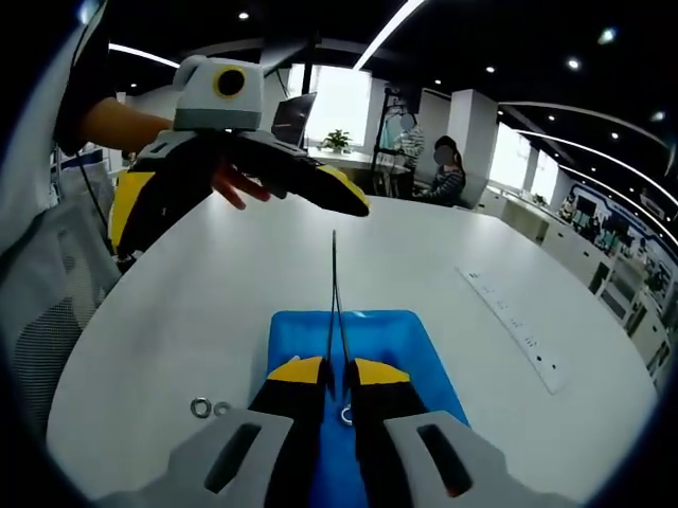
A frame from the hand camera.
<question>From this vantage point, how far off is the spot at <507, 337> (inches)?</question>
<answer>Roughly 9.0in.</answer>
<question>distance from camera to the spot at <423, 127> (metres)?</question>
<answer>Roughly 3.737m.</answer>
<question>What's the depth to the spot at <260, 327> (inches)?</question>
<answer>Roughly 8.4in.</answer>
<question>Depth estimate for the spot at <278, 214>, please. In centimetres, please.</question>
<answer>Roughly 49.7cm.</answer>
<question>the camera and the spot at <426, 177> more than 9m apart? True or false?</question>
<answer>False.</answer>
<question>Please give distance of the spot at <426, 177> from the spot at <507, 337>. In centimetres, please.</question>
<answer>Roughly 408.0cm.</answer>
